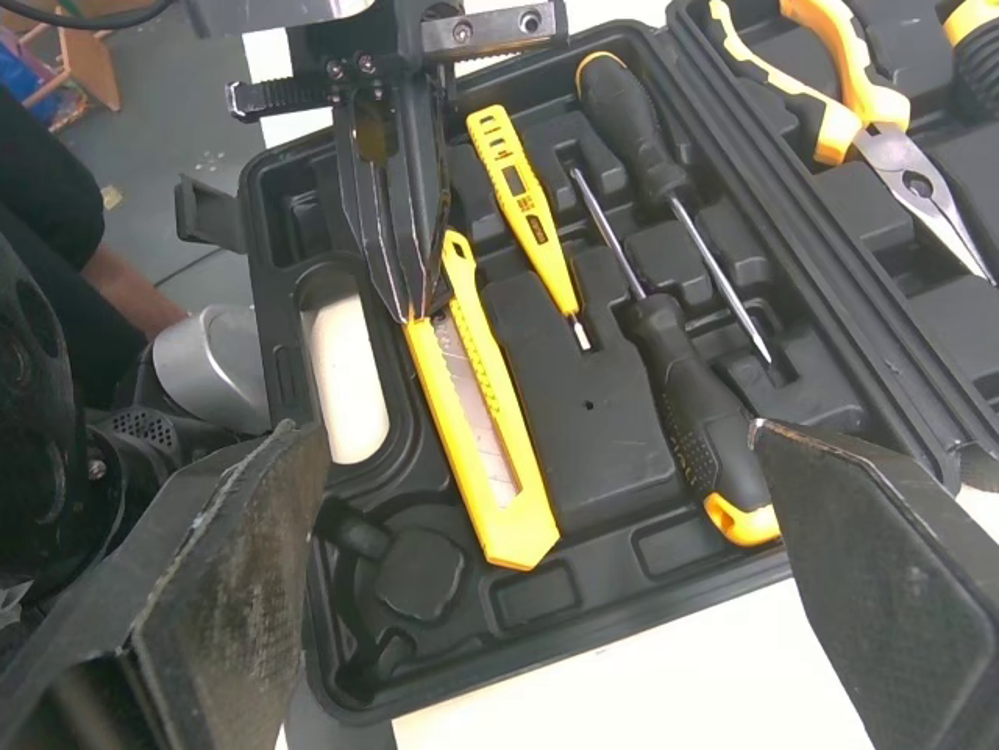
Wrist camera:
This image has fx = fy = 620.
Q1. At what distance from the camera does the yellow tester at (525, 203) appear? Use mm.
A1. The camera is separated from the yellow tester at (525, 203) by 238 millimeters.

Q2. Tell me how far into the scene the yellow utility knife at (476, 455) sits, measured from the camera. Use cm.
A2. In camera coordinates, the yellow utility knife at (476, 455) has a depth of 19.7 centimeters.

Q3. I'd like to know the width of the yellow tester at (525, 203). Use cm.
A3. Side to side, the width of the yellow tester at (525, 203) is about 1.6 centimeters.

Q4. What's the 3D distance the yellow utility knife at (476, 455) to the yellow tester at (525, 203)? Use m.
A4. The straight-line distance between the yellow utility knife at (476, 455) and the yellow tester at (525, 203) is 0.102 meters.

